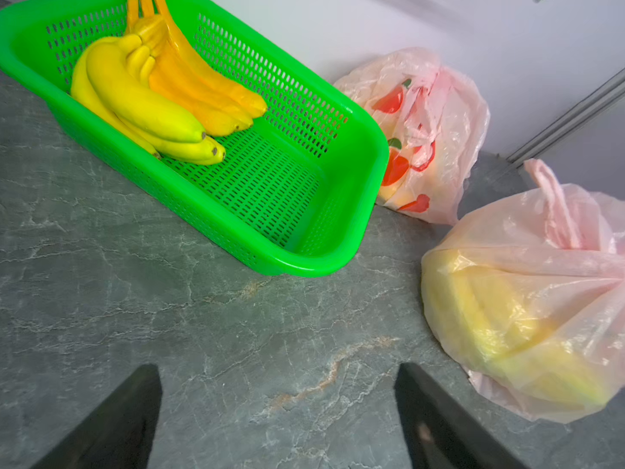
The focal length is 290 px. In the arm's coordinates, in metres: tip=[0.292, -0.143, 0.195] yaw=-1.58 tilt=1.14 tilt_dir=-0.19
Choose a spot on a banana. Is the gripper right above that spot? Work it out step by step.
Banana: at (127, 97)
Going straight down, the gripper lands at: (189, 420)
Offset right in the picture ≈ -0.104 m
Offset up in the picture ≈ 0.216 m
Picture right, in the arm's axes = (cos(yaw), sin(yaw)) = (cos(-1.58), sin(-1.58)) = (-0.009, -1.000)
Picture up, in the arm's axes = (-sin(yaw), cos(yaw)) = (1.000, -0.009)
Move = offset right × picture right + offset up × picture up = -0.104 × (-0.009, -1.000) + 0.216 × (1.000, -0.009) = (0.217, 0.102) m
Goal = tip + move = (0.292, -0.143) + (0.217, 0.102) = (0.509, -0.041) m
Distance to move = √(0.217² + 0.102²) = 0.240 m
Lined up (within 0.02 m)? 0.240 ≥ 0.02, so no
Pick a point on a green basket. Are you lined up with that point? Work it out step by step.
Green basket: at (281, 204)
Going straight down, the gripper lands at: (189, 420)
Offset right in the picture ≈ 0.080 m
Offset up in the picture ≈ 0.222 m
Picture right, in the arm's axes = (cos(yaw), sin(yaw)) = (cos(-1.58), sin(-1.58)) = (-0.009, -1.000)
Picture up, in the arm's axes = (-sin(yaw), cos(yaw)) = (1.000, -0.009)
Move = offset right × picture right + offset up × picture up = 0.080 × (-0.009, -1.000) + 0.222 × (1.000, -0.009) = (0.221, -0.082) m
Goal = tip + move = (0.292, -0.143) + (0.221, -0.082) = (0.513, -0.225) m
Distance to move = √(0.221² + (-0.082)²) = 0.236 m
Lined up (within 0.02 m)? 0.236 ≥ 0.02, so no
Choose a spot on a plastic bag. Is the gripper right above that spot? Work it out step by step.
Plastic bag: at (552, 273)
Going straight down, the gripper lands at: (189, 420)
Offset right in the picture ≈ 0.335 m
Offset up in the picture ≈ 0.118 m
Picture right, in the arm's axes = (cos(yaw), sin(yaw)) = (cos(-1.58), sin(-1.58)) = (-0.009, -1.000)
Picture up, in the arm's axes = (-sin(yaw), cos(yaw)) = (1.000, -0.009)
Move = offset right × picture right + offset up × picture up = 0.335 × (-0.009, -1.000) + 0.118 × (1.000, -0.009) = (0.115, -0.336) m
Goal = tip + move = (0.292, -0.143) + (0.115, -0.336) = (0.407, -0.479) m
Distance to move = √(0.115² + (-0.336)²) = 0.355 m
Lined up (within 0.02 m)? 0.355 ≥ 0.02, so no
